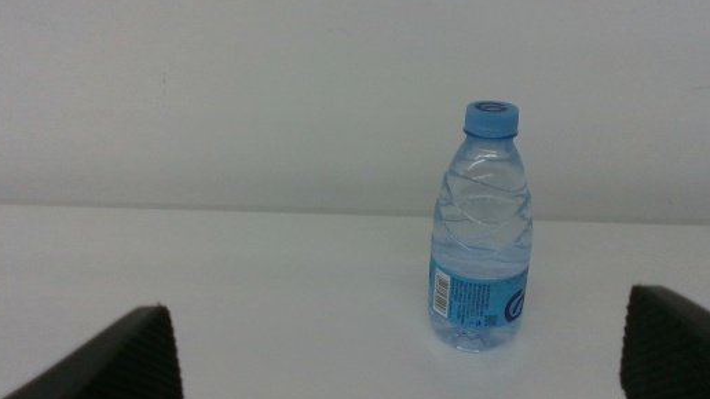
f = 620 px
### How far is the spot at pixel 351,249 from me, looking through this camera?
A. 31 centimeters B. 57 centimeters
B.

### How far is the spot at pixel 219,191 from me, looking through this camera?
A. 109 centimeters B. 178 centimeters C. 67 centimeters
C.

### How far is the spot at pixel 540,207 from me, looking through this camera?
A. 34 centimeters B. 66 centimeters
B.

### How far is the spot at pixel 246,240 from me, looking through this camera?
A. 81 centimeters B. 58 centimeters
B.

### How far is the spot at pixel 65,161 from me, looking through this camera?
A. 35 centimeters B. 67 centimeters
B.

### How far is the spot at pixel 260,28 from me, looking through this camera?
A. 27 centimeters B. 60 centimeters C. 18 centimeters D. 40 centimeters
B.

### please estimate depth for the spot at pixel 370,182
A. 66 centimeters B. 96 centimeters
A.

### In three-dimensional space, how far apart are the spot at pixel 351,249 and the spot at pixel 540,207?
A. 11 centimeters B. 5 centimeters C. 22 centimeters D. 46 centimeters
C.

